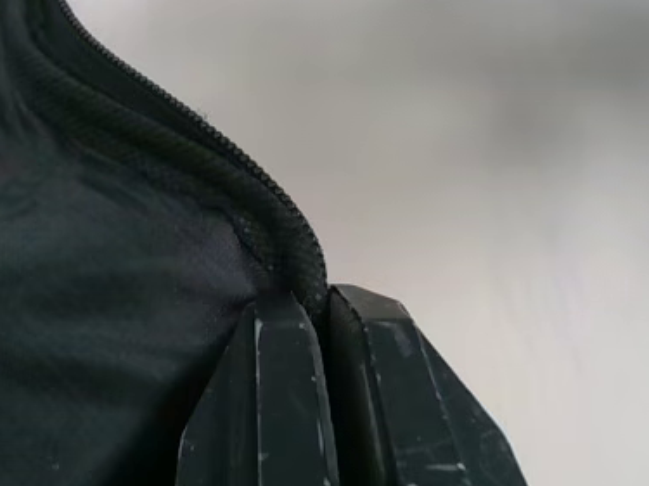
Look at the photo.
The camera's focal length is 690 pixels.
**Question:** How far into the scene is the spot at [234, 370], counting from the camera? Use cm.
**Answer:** 7.3

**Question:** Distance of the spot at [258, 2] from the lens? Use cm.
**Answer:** 20.6

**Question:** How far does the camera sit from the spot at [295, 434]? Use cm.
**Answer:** 6.4

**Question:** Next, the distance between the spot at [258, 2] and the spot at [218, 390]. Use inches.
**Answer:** 6.4

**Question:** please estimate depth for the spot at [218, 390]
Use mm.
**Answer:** 71

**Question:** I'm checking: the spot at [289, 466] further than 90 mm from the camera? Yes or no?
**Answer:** no

